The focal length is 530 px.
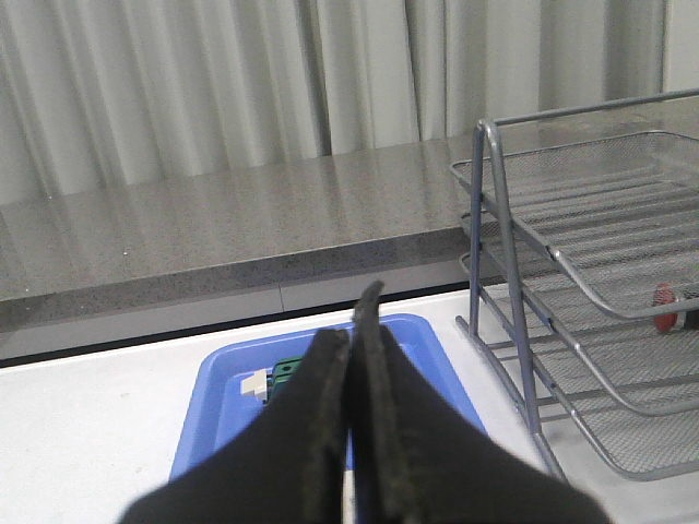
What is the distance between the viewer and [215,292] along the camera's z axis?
71.5 centimetres

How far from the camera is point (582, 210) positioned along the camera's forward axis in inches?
21.98

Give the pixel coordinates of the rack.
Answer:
(589, 284)

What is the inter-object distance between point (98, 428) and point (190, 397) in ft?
0.312

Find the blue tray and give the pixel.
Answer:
[217, 420]

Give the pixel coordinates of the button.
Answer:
(664, 322)

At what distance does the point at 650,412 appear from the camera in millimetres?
336

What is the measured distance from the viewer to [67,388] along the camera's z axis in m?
0.648

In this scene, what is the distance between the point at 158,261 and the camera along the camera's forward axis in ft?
2.451

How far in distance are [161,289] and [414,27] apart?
2.689ft

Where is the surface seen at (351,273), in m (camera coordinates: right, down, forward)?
(0.001, 0.048, 0.726)

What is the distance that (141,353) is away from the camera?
0.702 metres

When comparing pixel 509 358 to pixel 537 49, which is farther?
pixel 537 49

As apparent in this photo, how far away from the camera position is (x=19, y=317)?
0.697 metres

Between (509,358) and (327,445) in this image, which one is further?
(509,358)

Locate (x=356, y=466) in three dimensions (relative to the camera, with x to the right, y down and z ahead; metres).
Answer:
(0.001, 0.042, 0.098)

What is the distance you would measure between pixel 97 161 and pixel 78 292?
25.70 inches

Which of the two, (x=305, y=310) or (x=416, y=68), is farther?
(x=416, y=68)

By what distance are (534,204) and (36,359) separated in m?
0.668

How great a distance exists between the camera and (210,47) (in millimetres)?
1172
